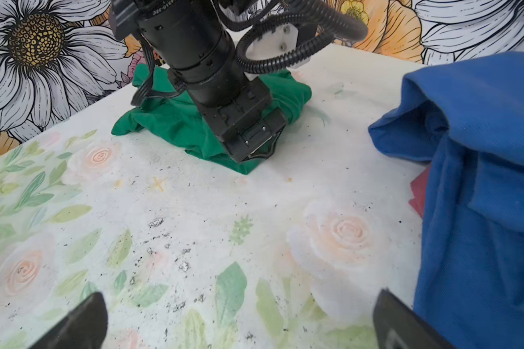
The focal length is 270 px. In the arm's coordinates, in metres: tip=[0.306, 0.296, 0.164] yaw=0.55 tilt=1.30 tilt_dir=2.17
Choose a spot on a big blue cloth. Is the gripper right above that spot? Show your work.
Big blue cloth: pixel (517, 123)
Where the gripper would land: below the image
Gap right in the image ≈ 0.152 m
Gap up in the image ≈ 0.080 m
Image right, in the arm's axes = (cos(yaw), sin(yaw)) = (cos(0.55), sin(0.55)) = (0.853, 0.523)
Image up, in the arm's axes = (-sin(yaw), cos(yaw)) = (-0.523, 0.853)
Move = gap right × image right + gap up × image up = 0.152 × (0.853, 0.523) + 0.080 × (-0.523, 0.853) = (0.088, 0.148) m
Goal = tip + move = (0.306, 0.296) + (0.088, 0.148) = (0.394, 0.444) m
Distance to move = √(0.088² + 0.148²) = 0.172 m
Lined up (within 0.02 m)? 0.172 ≥ 0.02, so no
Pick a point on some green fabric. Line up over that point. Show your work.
Green fabric: pixel (171, 117)
Where the gripper would land: below the image
Gap right in the image ≈ -0.127 m
Gap up in the image ≈ 0.300 m
Image right, in the arm's axes = (cos(yaw), sin(yaw)) = (cos(0.55), sin(0.55)) = (0.853, 0.523)
Image up, in the arm's axes = (-sin(yaw), cos(yaw)) = (-0.523, 0.853)
Move = gap right × image right + gap up × image up = -0.127 × (0.853, 0.523) + 0.300 × (-0.523, 0.853) = (-0.265, 0.189) m
Goal = tip + move = (0.306, 0.296) + (-0.265, 0.189) = (0.041, 0.485) m
Distance to move = √((-0.265)² + 0.189²) = 0.325 m
Lined up to begin with (within 0.02 m)? 0.325 ≥ 0.02, so no
